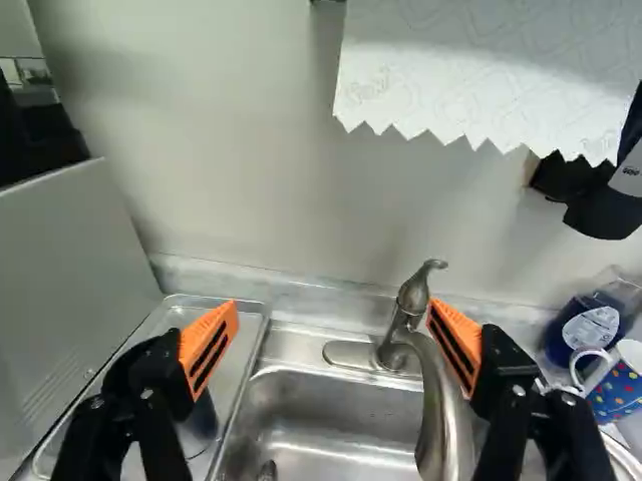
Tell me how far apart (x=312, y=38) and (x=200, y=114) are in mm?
193

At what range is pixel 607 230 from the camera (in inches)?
11.43

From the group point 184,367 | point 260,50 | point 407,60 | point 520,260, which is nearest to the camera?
point 184,367

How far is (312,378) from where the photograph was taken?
0.443 meters

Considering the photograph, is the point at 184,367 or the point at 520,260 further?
the point at 520,260

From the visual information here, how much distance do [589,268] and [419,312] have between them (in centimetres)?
35.6

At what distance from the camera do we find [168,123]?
1.216ft

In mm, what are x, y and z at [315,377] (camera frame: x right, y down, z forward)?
(-28, 234, 441)

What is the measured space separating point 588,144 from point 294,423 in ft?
2.016

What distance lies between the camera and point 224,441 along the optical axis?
317mm

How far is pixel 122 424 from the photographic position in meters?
0.103

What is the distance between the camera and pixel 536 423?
0.102m

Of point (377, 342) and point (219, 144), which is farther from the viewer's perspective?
point (377, 342)

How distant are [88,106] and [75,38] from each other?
0.091m

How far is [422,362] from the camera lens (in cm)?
26.4

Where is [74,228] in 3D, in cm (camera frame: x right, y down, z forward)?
(-33.7, -2.7, 31.0)

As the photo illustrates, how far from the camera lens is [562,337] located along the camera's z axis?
45.1 centimetres

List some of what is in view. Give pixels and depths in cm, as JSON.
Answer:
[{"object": "sink", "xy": [340, 430], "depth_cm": 50.7}, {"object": "towel", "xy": [483, 70], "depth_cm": 15.7}]
